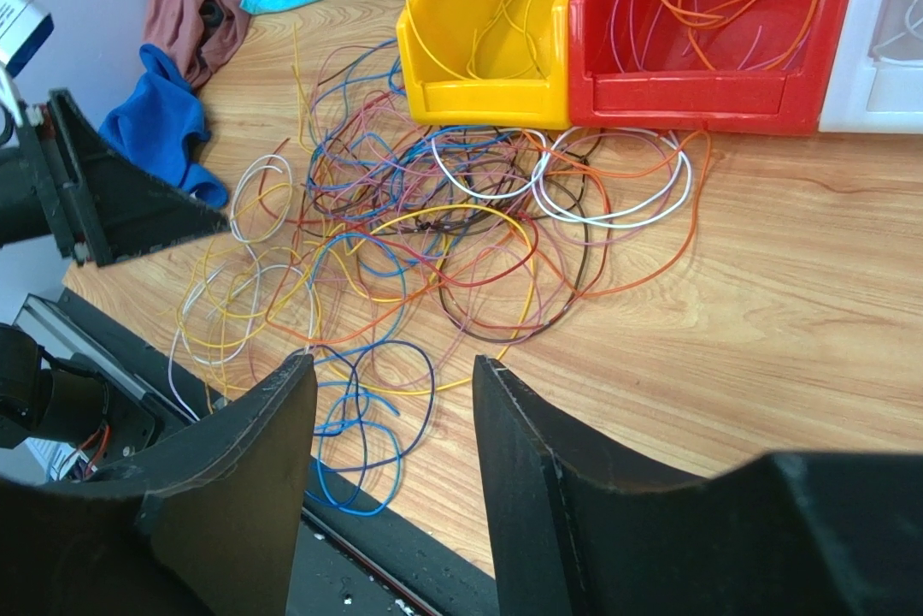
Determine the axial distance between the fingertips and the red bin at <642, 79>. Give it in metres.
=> About 0.195 metres.
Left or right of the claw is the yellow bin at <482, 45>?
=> The answer is right.
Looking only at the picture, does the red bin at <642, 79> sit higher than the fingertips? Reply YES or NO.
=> YES.
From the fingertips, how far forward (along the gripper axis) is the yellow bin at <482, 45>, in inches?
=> Still 12.5 inches.
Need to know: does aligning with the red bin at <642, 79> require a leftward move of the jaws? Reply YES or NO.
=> NO
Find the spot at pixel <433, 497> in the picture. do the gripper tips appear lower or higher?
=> The gripper tips are higher in the picture.
